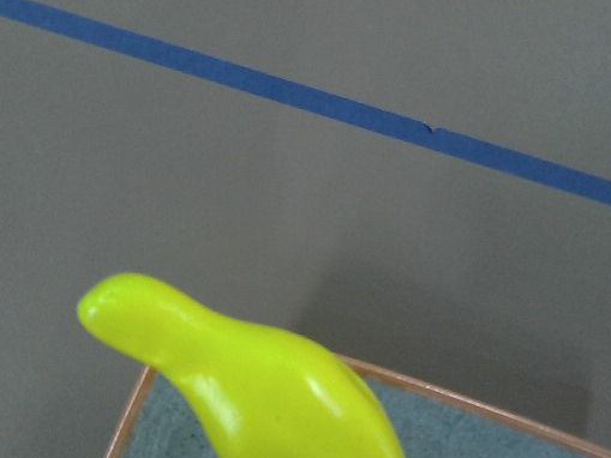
Which is nearer in depth, the spot at [186, 137] or the spot at [181, 378]? Format: JSON

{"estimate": "spot at [181, 378]"}

depth from camera for the spot at [333, 269]
In cm, please. Format: JSON

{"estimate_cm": 23.3}

Tell me how far it is between the spot at [255, 20] and the spot at [333, 269]. In cm, please. Format: JSON

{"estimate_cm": 11.0}

